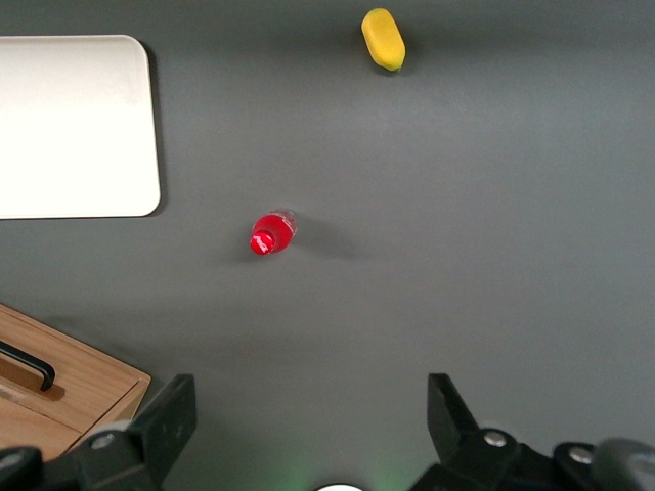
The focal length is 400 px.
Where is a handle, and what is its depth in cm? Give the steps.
Position in the image: (33, 362)
Endpoints: (11, 345), (52, 384)
Apparent size = sqrt((52 - 11)^2 + (384 - 345)^2) = 57 px
Actual size ≈ 7.9 cm
Depth = focal length * actual size / apparent size = 400 * 7.9 / 57 = 55.4 cm
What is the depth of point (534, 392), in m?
0.708
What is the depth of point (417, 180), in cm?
63.8
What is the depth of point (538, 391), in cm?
70.8
